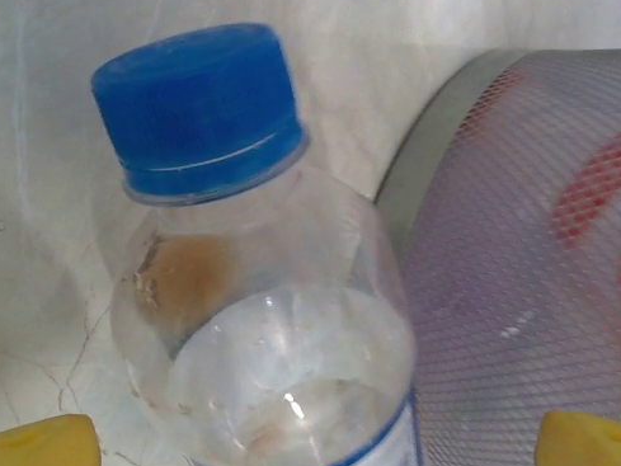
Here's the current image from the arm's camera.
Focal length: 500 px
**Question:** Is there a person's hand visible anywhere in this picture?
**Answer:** No, none is visible.

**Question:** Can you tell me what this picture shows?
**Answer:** A clear plastic bottle with a blue cap is beside a metal mesh object with something red showing through it, against a pale marbled surface, with yellow gripper tips at the bottom corners.

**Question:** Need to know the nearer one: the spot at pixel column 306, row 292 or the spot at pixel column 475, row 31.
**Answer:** Closer: the spot at pixel column 306, row 292

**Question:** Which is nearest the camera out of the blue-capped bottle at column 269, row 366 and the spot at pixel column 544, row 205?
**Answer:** The blue-capped bottle at column 269, row 366 is closest.

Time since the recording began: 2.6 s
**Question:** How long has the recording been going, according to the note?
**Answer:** 2.6 s

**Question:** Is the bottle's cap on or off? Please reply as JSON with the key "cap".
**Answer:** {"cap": "on"}

